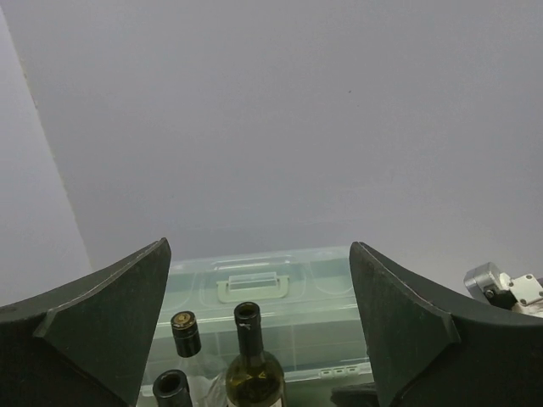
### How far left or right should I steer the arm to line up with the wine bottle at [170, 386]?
From here, 8.4 centimeters left.

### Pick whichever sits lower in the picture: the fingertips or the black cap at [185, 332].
In the picture, the black cap at [185, 332] appears lower than the fingertips.

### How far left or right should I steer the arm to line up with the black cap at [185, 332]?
From here, 9.4 centimeters left.

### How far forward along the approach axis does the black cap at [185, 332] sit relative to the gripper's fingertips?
5.1 centimeters forward.

